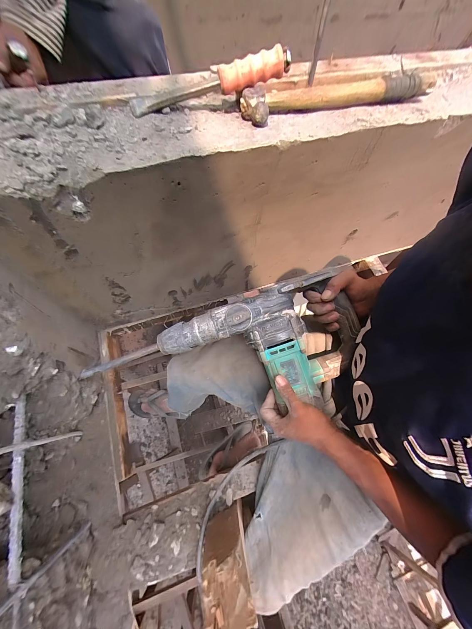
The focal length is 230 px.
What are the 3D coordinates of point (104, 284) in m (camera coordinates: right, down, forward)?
(-0.259, -0.059, 0.458)

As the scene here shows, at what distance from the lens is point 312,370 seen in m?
0.402

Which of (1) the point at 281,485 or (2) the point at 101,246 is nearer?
(2) the point at 101,246

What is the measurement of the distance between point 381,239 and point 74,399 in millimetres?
848

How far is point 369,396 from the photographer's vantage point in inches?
12.36

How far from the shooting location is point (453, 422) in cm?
18.2

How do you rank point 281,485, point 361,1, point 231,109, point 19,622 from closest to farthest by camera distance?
point 19,622 < point 231,109 < point 281,485 < point 361,1

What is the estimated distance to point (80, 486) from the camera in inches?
16.95

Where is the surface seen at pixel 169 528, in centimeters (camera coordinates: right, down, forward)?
(-12.2, 39.2, 42.7)

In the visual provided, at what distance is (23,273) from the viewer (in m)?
0.363

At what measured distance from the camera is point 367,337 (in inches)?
13.06

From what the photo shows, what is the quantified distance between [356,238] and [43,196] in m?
0.658

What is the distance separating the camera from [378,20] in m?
0.772

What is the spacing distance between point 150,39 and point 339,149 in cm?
49.6

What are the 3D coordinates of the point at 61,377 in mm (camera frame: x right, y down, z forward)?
(-309, 111, 412)

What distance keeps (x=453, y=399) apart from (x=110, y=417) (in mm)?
594

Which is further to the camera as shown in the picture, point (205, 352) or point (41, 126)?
point (205, 352)

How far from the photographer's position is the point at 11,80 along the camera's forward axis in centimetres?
42.9

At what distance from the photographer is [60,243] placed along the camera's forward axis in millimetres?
352

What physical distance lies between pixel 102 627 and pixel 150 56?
109.9cm

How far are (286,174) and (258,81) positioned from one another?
127 millimetres

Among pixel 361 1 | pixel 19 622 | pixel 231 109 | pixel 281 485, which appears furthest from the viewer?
pixel 361 1

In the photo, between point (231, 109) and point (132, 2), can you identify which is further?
point (132, 2)
